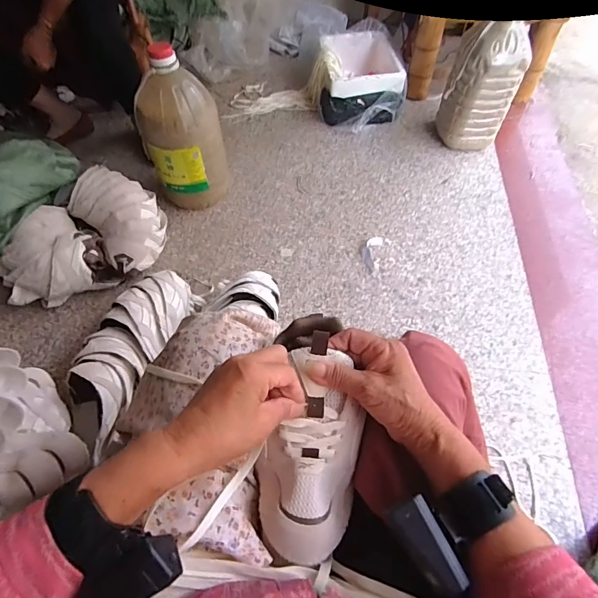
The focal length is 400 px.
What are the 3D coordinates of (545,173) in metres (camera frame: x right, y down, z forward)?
(0.802, -0.408, 1.294)

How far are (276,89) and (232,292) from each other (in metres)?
1.086

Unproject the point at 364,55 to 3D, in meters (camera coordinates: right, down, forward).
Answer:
(0.250, -0.926, 1.510)

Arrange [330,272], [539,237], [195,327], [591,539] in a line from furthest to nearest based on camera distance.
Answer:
[539,237]
[330,272]
[591,539]
[195,327]

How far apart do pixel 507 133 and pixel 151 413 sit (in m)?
1.538

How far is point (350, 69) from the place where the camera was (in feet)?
5.032

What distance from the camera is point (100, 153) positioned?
1.331m

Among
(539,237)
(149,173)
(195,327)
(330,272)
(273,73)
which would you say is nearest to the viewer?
(195,327)

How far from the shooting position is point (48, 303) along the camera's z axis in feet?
3.121

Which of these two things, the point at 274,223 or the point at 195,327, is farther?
the point at 274,223

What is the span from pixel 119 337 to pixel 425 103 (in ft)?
4.575

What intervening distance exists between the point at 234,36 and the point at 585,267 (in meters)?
1.480

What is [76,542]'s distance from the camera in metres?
0.255

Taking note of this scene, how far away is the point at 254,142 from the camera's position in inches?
54.34

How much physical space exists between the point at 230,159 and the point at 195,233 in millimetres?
346

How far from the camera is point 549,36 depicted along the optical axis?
52.59 inches

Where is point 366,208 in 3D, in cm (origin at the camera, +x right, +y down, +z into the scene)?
(20.3, -27.2, 119.6)

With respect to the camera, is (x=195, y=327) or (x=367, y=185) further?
(x=367, y=185)

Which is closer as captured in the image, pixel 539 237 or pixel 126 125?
pixel 539 237

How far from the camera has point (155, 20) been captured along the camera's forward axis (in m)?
1.562

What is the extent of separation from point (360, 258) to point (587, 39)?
1.894 metres

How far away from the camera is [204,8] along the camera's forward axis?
5.056 ft

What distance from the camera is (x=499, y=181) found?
1.260 metres
